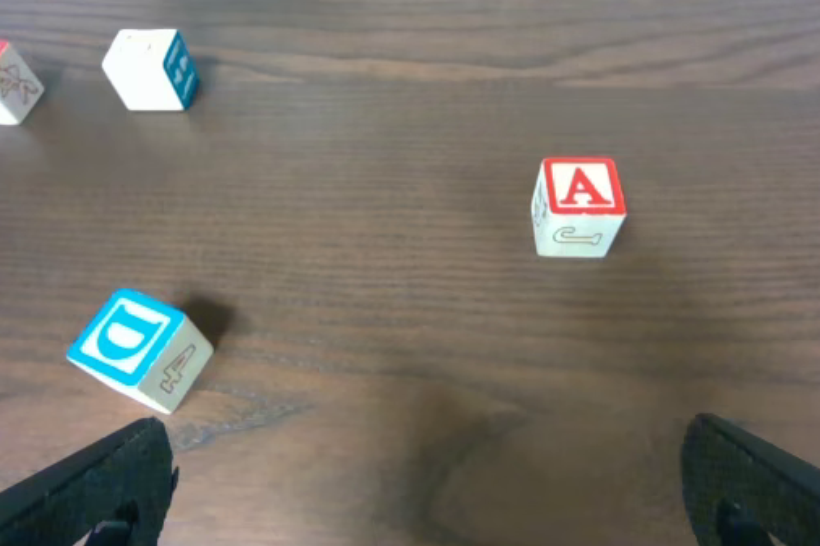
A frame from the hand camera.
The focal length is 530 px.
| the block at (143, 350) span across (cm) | 4.0 |
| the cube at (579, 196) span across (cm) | 3.7 |
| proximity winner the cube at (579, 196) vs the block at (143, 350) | block |
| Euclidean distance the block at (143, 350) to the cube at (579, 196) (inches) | 6.6 |
